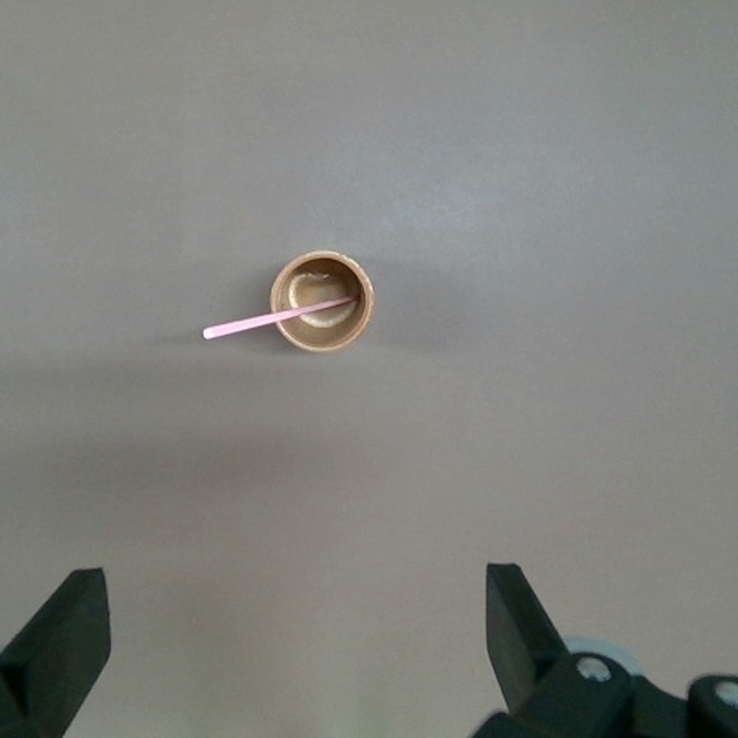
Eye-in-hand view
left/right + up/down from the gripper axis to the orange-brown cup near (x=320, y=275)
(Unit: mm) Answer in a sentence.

The alignment correction needed for the orange-brown cup near (x=320, y=275) in the gripper's frame is 3 mm to the left and 72 mm up.

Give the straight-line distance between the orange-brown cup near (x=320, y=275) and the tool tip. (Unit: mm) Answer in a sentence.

The distance separating the orange-brown cup near (x=320, y=275) from the fingertips is 441 mm.

